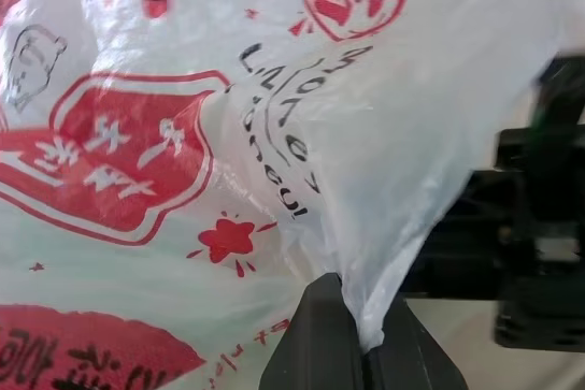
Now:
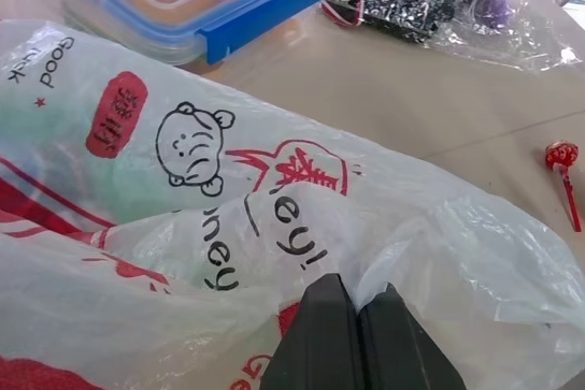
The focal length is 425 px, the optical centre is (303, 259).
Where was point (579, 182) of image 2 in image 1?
out of view
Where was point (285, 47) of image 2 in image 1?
out of view
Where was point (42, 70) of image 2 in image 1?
out of view
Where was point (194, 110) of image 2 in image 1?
out of view
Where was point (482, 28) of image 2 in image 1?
out of view
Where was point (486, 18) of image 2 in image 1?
out of view
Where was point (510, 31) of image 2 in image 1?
out of view
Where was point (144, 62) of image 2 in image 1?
out of view
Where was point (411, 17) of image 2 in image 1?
out of view
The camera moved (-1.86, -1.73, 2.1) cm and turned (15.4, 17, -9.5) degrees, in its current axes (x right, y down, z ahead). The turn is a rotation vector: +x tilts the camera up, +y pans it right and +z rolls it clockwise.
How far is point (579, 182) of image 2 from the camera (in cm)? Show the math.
Match in image 1: out of view, so can't triangulate
Estimated depth ≈ 35.8 cm
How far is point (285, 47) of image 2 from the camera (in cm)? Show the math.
Match in image 1: out of view, so can't triangulate
Estimated depth ≈ 33.0 cm
